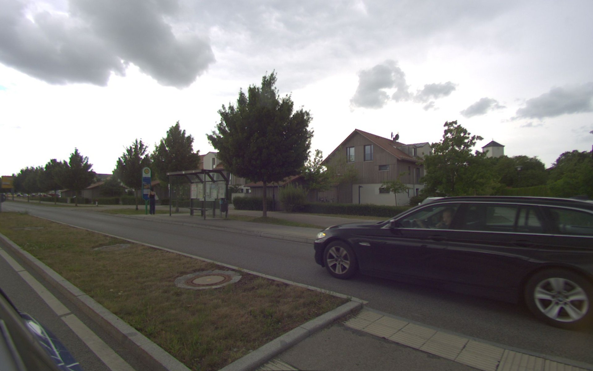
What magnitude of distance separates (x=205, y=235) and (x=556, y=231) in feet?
31.8

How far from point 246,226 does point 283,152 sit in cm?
390

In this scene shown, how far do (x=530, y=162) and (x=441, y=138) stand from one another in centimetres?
3254

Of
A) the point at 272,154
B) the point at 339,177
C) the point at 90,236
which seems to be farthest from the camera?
the point at 339,177

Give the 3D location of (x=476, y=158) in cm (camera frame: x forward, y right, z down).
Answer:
(1525, 912, -124)

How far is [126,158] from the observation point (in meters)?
28.4

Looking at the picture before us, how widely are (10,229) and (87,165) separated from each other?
35.1 metres

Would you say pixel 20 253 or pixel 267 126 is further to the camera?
pixel 267 126

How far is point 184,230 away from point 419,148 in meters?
41.5

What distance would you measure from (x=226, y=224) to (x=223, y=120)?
4.80 metres

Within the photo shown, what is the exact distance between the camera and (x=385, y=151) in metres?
39.2

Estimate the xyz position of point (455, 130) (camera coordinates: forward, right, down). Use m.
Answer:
(16.61, 8.80, -2.83)

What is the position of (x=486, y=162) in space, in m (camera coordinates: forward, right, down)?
(15.06, 9.53, -1.03)

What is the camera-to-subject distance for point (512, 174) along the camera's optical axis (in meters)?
41.1

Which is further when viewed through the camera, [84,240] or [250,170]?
[250,170]

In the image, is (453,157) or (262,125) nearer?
(262,125)

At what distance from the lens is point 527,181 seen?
3964cm

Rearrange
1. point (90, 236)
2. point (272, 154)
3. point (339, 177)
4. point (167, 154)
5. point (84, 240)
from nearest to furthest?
point (84, 240), point (90, 236), point (272, 154), point (167, 154), point (339, 177)

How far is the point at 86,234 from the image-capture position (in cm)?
1010

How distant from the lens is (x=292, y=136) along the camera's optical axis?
15.5m

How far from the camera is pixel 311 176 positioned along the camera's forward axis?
26855 millimetres

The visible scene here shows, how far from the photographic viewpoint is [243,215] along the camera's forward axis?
70.1 ft

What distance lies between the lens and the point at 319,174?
25.7 metres
